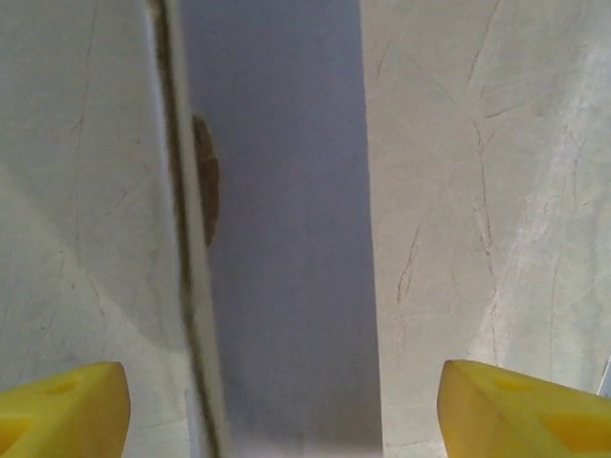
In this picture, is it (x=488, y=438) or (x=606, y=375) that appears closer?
(x=488, y=438)

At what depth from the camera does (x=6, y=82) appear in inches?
8.51

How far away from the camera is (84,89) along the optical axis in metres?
0.215

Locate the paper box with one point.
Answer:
(275, 217)

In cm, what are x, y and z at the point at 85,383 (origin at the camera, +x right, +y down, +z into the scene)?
(-3.6, 2.6, 7.9)

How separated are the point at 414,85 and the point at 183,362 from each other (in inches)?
6.30

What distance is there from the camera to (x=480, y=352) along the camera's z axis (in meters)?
0.215

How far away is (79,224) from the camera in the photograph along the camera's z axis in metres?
0.218

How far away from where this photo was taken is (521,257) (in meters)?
0.213

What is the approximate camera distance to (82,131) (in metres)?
0.216

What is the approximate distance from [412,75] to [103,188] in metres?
0.148

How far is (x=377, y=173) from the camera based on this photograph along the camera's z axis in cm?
21.3

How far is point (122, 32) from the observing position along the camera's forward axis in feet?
0.700

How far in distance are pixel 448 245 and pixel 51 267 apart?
7.10 inches

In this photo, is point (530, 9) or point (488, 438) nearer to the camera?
point (488, 438)

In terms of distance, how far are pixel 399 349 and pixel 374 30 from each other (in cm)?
14.0

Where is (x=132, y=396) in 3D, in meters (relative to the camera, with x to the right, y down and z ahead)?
(-0.079, 0.077, 0.221)
